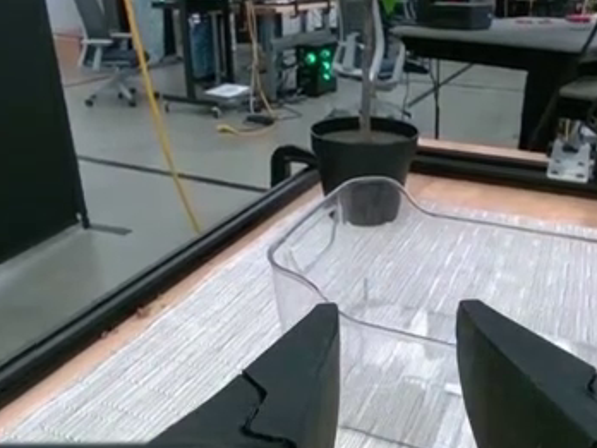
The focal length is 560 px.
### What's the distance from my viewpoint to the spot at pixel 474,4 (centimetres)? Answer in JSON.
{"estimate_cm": 116.7}

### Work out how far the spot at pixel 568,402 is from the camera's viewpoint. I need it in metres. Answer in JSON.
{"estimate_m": 0.064}

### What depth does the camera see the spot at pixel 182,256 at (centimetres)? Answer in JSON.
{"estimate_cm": 51.9}

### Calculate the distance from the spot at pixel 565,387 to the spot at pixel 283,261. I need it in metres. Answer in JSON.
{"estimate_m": 0.284}

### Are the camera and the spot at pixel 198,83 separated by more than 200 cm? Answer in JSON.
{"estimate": true}

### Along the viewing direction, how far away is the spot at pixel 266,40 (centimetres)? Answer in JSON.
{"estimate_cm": 472.0}

